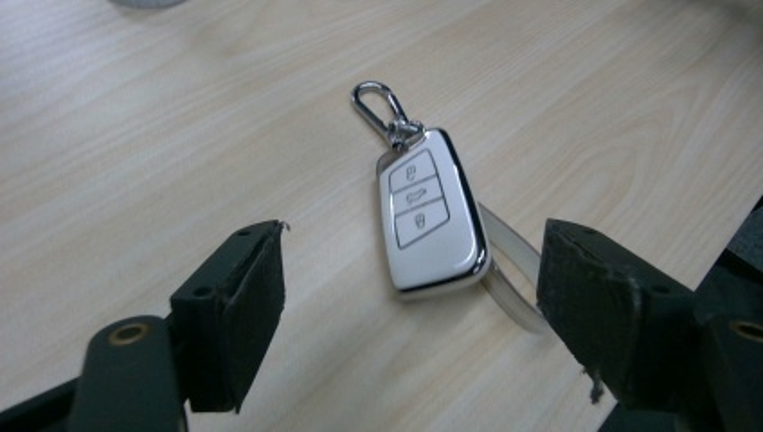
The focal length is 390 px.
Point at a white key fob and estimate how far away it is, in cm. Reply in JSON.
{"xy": [436, 238], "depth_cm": 14.7}
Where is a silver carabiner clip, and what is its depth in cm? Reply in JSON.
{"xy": [403, 130], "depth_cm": 18.7}
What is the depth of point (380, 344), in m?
0.149
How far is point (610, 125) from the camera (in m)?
0.218
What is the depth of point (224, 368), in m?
0.067
